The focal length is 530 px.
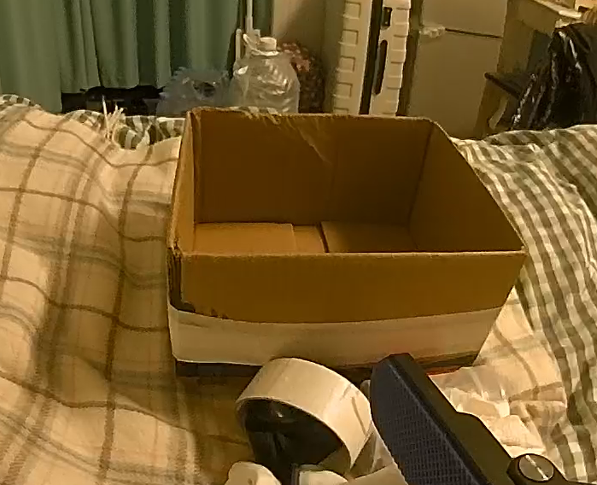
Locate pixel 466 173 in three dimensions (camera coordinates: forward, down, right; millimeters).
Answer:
(394, -50, 133)

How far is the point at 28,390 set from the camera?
29.4 centimetres

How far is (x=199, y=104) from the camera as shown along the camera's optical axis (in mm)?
1893

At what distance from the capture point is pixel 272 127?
42.5 centimetres

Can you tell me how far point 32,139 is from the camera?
1.442 ft

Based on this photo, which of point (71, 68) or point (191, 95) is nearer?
point (191, 95)

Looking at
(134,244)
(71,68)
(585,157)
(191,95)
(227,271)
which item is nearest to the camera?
(227,271)

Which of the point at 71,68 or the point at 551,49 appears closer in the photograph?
the point at 551,49

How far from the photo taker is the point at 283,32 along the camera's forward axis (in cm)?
225.5

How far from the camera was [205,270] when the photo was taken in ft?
0.888

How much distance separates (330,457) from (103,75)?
92.32 inches

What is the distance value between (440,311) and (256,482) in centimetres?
14.8

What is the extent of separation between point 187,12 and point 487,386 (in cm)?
218.5

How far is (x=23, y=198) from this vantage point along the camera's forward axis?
1.300 ft

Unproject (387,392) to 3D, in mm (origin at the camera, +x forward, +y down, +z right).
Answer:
(108, 31, 20)

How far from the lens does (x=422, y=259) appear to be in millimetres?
290

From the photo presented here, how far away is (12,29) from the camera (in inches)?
53.93

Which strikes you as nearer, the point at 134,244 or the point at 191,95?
the point at 134,244

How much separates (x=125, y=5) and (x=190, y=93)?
615 mm

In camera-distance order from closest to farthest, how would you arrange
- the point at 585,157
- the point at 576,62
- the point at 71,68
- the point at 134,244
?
the point at 134,244, the point at 585,157, the point at 576,62, the point at 71,68

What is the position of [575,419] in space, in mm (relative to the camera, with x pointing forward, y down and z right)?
(352, 135, 223)

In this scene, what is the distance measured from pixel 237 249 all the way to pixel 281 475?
8.41 inches

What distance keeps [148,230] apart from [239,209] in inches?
3.26
